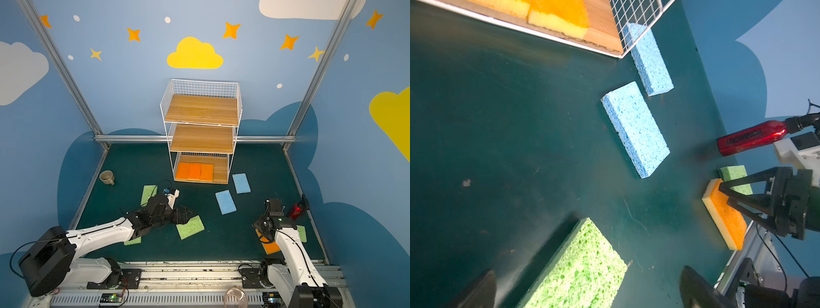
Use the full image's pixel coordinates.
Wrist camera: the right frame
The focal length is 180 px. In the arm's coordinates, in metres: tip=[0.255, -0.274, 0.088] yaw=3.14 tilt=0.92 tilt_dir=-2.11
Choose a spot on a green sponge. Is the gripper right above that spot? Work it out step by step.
Green sponge: pixel (579, 275)
Going straight down, the gripper lands at: (535, 256)
Offset right in the picture ≈ 0.033 m
Offset up in the picture ≈ -0.015 m
Picture right, in the arm's axes = (cos(yaw), sin(yaw)) = (cos(3.14), sin(3.14)) = (-1.000, 0.002)
Picture up, in the arm's axes = (-sin(yaw), cos(yaw)) = (-0.002, -1.000)
Move = offset right × picture right + offset up × picture up = 0.033 × (-1.000, 0.002) + (-0.015) × (-0.002, -1.000) = (-0.033, 0.015) m
Goal = tip + move = (0.255, -0.274) + (-0.033, 0.015) = (0.222, -0.259) m
Distance to move = √((-0.033)² + 0.015²) = 0.036 m
Lined up (within 0.02 m)? 0.036 ≥ 0.02, so no
